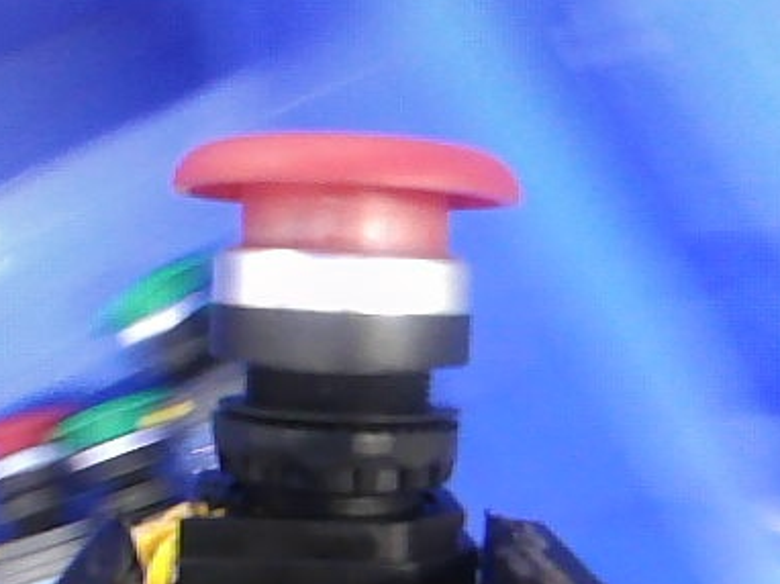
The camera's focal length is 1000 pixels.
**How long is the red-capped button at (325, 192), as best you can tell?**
Measured end to end, the red-capped button at (325, 192) is approximately 37 mm.

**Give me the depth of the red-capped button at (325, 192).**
Measured from the camera, the red-capped button at (325, 192) is 105 mm away.

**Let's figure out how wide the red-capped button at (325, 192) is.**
Side to side, the width of the red-capped button at (325, 192) is about 12 mm.

